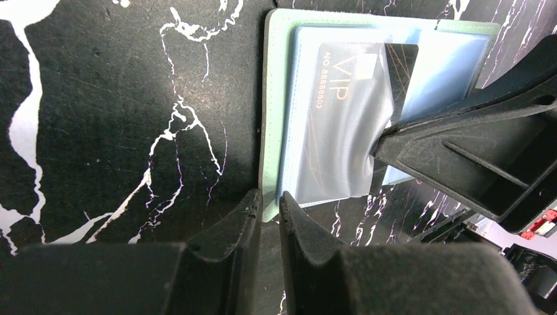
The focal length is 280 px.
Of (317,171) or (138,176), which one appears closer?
(138,176)

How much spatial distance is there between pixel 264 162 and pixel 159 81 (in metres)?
0.06

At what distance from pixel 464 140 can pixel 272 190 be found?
105 mm

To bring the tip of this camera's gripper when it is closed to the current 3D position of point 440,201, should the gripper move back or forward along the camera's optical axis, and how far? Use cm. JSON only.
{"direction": "forward", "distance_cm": 20.0}

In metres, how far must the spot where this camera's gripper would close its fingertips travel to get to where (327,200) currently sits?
0.04

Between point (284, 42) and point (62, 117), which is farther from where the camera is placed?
point (284, 42)

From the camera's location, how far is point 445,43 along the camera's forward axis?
0.537ft

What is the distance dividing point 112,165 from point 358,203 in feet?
0.58

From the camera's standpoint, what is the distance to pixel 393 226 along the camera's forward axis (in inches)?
11.51

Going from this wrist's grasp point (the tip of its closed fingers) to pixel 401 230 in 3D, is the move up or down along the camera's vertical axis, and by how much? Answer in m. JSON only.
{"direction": "down", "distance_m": 0.060}

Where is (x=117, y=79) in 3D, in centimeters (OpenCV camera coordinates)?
(-5.0, -2.6, 9.0)

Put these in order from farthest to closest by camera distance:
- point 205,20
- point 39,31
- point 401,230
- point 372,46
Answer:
1. point 401,230
2. point 372,46
3. point 205,20
4. point 39,31

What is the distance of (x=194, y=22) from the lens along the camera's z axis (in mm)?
96

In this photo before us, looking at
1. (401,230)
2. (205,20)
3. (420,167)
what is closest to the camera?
(205,20)

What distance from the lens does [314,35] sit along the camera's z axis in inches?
4.55

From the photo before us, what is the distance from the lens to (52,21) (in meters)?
0.07

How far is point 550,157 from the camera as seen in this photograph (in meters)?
0.14

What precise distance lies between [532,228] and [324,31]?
0.492 feet

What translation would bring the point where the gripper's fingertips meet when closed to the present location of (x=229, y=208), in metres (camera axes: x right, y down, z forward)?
(-0.020, 0.007, -0.006)

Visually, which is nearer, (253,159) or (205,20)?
(205,20)

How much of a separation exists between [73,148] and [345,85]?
0.372 feet

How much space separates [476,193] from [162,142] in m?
0.17

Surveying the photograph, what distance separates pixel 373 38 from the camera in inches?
5.26

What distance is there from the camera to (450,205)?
0.39m

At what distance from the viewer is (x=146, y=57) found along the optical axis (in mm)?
92

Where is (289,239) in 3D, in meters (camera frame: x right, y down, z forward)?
(0.005, 0.023, 0.083)

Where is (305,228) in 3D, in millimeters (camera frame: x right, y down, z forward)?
(10, 22, 90)
